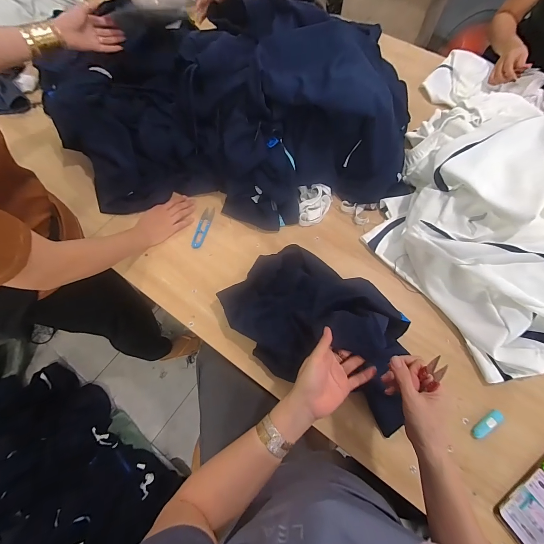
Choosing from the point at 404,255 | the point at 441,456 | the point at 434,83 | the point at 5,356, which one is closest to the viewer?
the point at 441,456

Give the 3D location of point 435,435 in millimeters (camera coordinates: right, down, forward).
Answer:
(203, 203, 342)

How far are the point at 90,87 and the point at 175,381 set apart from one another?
110.7cm

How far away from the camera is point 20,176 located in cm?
43.5

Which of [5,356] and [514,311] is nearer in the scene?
[514,311]

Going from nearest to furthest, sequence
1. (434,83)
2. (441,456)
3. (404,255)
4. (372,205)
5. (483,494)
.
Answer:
(441,456) → (483,494) → (404,255) → (372,205) → (434,83)

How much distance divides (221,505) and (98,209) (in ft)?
2.318

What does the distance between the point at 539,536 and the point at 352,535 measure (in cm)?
44.7

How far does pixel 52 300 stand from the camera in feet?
2.250

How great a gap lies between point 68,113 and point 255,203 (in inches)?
18.96

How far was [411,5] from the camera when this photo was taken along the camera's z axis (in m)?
1.512

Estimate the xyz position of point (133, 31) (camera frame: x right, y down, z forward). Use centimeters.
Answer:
(-34.0, -59.2, 67.9)

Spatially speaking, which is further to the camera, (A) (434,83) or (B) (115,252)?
(A) (434,83)

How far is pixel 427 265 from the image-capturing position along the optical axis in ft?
1.903

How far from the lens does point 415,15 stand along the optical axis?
153.6 centimetres

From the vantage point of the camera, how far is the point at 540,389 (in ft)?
1.742

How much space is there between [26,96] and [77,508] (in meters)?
1.290

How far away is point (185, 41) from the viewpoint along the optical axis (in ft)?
1.991

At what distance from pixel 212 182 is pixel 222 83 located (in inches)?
8.45

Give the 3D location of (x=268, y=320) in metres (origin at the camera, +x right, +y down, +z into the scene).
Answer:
(-0.006, 0.095, 0.542)

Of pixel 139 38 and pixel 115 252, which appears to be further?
pixel 139 38

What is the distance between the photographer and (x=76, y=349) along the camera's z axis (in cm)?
128.8

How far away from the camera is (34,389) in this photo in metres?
1.145
